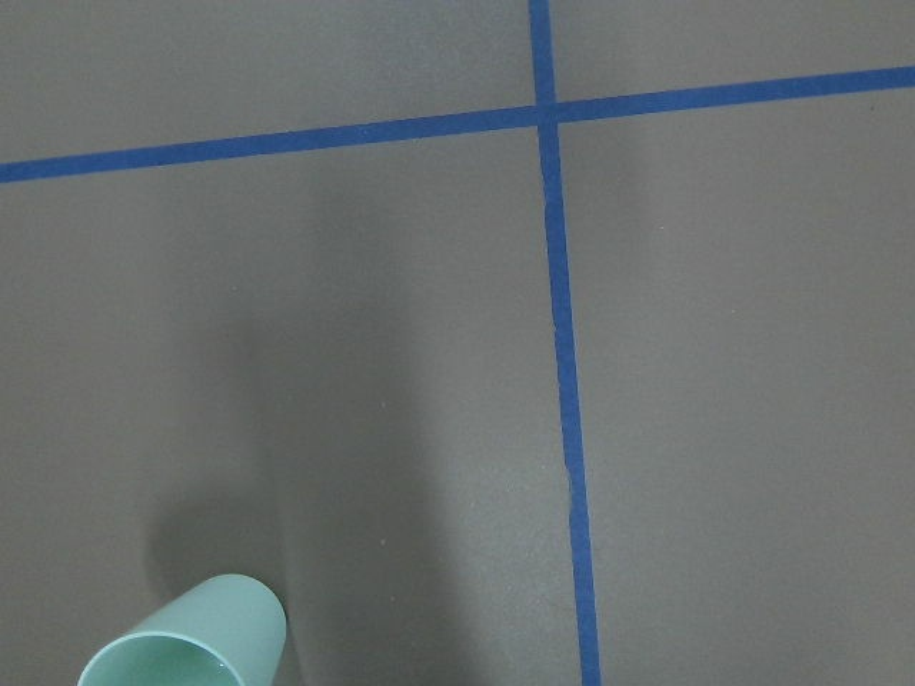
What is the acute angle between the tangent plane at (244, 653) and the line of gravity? 9 degrees.
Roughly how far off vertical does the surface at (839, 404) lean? 90 degrees.
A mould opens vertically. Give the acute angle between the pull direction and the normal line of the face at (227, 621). 81 degrees.
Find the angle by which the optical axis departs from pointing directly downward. 5 degrees.
